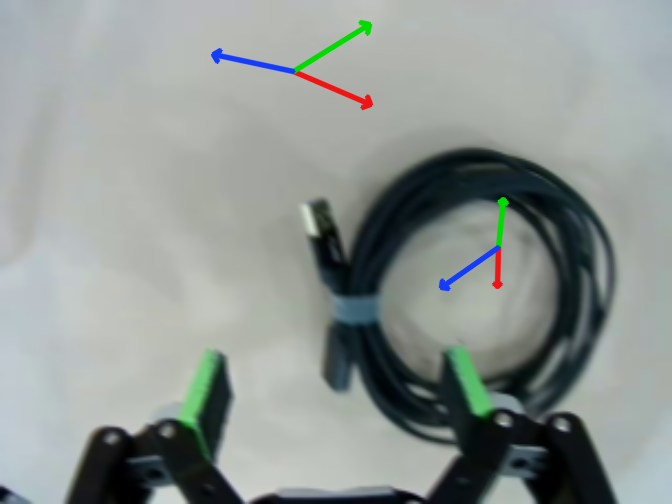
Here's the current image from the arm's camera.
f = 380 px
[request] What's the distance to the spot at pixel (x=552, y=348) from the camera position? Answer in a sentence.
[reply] I'd estimate 17.9 centimetres.
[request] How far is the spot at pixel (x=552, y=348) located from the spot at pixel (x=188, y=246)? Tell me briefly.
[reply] Just about 19.6 centimetres.
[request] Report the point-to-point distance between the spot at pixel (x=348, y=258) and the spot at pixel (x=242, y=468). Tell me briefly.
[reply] Around 16.0 centimetres.
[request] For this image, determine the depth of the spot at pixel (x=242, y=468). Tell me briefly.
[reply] Maybe 21.5 centimetres.
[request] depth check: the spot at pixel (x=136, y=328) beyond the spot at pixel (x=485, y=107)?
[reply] Yes.
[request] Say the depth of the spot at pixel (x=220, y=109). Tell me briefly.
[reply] Looks like 15.6 centimetres.
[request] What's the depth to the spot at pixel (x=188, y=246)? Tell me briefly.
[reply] Roughly 17.3 centimetres from the viewpoint.
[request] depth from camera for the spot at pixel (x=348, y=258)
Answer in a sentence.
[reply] It's roughly 15.9 centimetres from the lens.
